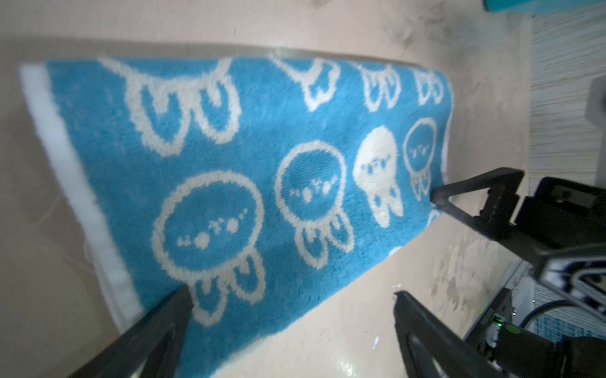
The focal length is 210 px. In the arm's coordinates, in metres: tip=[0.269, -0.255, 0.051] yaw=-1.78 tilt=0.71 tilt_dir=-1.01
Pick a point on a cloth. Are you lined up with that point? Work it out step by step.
Cloth: pixel (247, 177)
Going straight down, the gripper lands at: (264, 282)
Error right in the image ≈ -0.011 m
Error up in the image ≈ 0.054 m
Image right, in the arm's axes = (cos(yaw), sin(yaw)) = (cos(-1.78), sin(-1.78)) = (-0.208, -0.978)
Image up, in the arm's axes = (-sin(yaw), cos(yaw)) = (0.978, -0.208)
Move = error right × image right + error up × image up = -0.011 × (-0.208, -0.978) + 0.054 × (0.978, -0.208) = (0.055, 0.000) m
New position = tip + move = (0.269, -0.255) + (0.055, 0.000) = (0.324, -0.255) m
Distance to move = √(0.055² + 0.000²) = 0.055 m
Lined up (within 0.02 m)? 0.055 ≥ 0.02, so no
